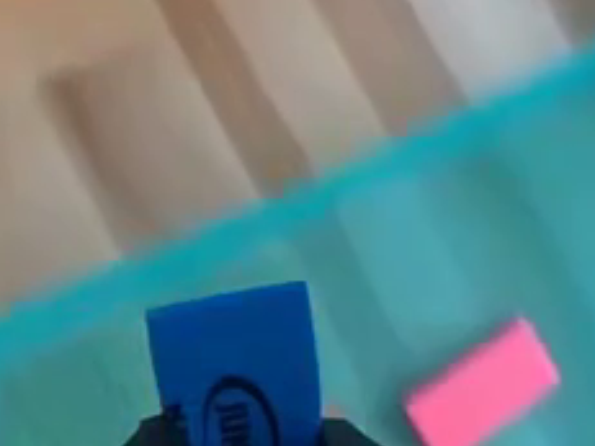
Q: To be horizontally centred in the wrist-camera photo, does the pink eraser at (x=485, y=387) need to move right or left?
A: Left
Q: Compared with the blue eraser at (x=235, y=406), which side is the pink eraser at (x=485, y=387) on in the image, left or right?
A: Right
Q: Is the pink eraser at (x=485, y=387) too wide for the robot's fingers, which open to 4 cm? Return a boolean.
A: False
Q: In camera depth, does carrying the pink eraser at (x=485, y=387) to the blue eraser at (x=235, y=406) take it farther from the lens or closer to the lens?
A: Closer
